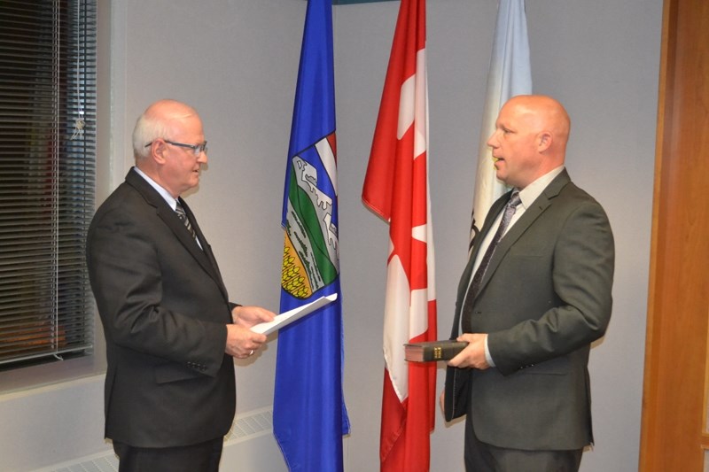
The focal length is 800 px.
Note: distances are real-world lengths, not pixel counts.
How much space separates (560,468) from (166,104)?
5.26 ft

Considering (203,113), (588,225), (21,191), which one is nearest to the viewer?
(588,225)

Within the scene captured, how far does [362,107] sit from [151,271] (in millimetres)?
2142

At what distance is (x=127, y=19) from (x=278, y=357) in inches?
62.0

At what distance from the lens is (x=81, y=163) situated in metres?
3.19

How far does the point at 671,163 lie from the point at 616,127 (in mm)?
292

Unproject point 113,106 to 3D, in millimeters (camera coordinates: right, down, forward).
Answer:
(-971, -522, 3236)

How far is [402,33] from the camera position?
347 centimetres

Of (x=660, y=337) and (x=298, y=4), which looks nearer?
(x=660, y=337)

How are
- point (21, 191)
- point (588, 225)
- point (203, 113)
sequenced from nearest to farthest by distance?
1. point (588, 225)
2. point (21, 191)
3. point (203, 113)

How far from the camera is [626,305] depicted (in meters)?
3.42

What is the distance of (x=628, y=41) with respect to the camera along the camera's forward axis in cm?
338

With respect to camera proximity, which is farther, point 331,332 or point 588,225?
point 331,332

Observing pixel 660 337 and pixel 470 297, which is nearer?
pixel 470 297

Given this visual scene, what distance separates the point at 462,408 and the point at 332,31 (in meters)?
2.02

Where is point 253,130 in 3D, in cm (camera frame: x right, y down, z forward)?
(-48, -50, 382)

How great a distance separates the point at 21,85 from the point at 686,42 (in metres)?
2.59

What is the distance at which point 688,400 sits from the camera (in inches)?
127

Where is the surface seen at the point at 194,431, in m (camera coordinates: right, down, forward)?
(-0.47, 0.58, 2.36)

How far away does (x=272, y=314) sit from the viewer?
258cm

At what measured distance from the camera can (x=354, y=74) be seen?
4160 millimetres

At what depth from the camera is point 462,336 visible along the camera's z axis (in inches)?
93.7

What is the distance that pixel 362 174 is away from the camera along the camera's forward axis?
4.16m
